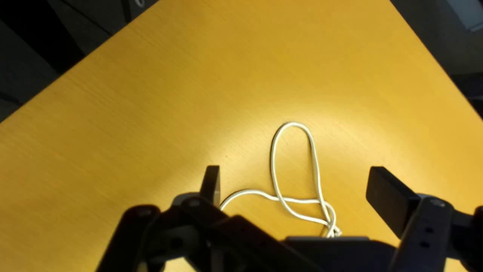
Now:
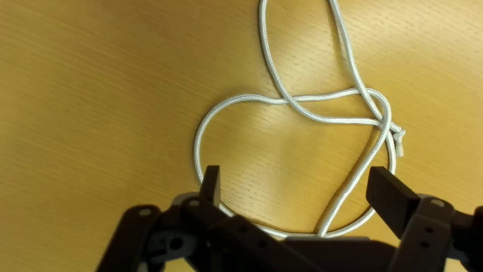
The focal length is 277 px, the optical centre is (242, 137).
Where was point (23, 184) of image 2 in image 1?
[83, 223]
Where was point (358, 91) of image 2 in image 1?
[320, 201]
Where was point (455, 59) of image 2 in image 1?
hidden
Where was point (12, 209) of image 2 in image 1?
[64, 242]
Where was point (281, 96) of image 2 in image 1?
[276, 195]
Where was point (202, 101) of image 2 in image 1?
[228, 188]
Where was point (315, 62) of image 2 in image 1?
[299, 179]
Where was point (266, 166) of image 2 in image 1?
hidden
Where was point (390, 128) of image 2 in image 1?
[334, 228]
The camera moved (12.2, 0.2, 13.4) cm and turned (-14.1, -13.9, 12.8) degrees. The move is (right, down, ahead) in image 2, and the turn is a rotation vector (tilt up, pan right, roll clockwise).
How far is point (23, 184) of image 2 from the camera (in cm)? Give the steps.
In image 1: (83, 223)
Lens distortion: small
Corrected for the turn = (83, 223) rotated by (14.1, 13.9, -12.8) degrees = (180, 169)
Disparity in x = 180 - 23 = 157 px
Pixels from centre = 180 - 242 = -62 px
Depth = (focal length · move right - pixels from centre · move ahead) / disparity = (277 · 12.2 - (-62) · 13.4) / 157 = (3379.4 - (-830.8)) / 157 = 4210.2 / 157 = 26.8 cm
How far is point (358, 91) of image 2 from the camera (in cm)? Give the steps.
In image 1: (320, 201)
Lens distortion: small
Corrected for the turn = (320, 201) rotated by (14.1, 13.9, -12.8) degrees = (403, 107)
Disparity in x = 403 - 358 = 45 px
Pixels from centre = 403 - 242 = 161 px
Depth = (focal length · move right - pixels from centre · move ahead) / disparity = (277 · 12.2 - 161 · 13.4) / 45 = (3379.4 - 2157.4) / 45 = 1222 / 45 = 27.2 cm
